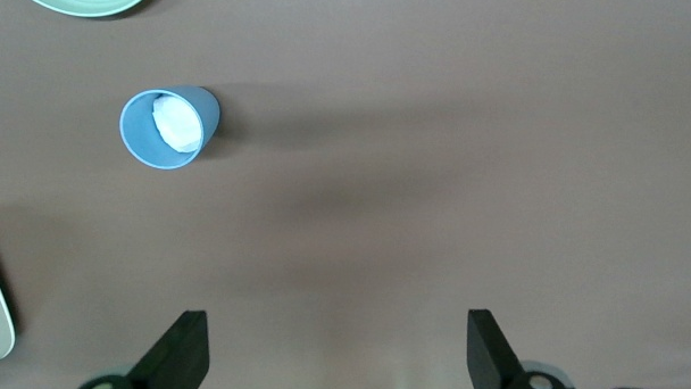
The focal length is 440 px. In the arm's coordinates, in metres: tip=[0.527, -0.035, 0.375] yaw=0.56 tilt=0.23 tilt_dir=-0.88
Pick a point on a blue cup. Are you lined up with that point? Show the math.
Blue cup: at (142, 139)
Going straight down, the gripper lands at: (347, 105)
Gap right in the picture ≈ -0.209 m
Gap up in the picture ≈ -0.010 m
Picture right, in the arm's axes = (cos(yaw), sin(yaw)) = (cos(0.56), sin(0.56)) = (0.847, 0.531)
Picture up, in the arm's axes = (-sin(yaw), cos(yaw)) = (-0.531, 0.847)
Move = gap right × picture right + gap up × picture up = -0.209 × (0.847, 0.531) + (-0.010) × (-0.531, 0.847) = (-0.172, -0.119) m
Goal = tip + move = (0.527, -0.035) + (-0.172, -0.119) = (0.355, -0.154) m
Length of the move = √((-0.172)² + (-0.119)²) = 0.209 m
Lined up (within 0.02 m)? 0.209 ≥ 0.02, so no
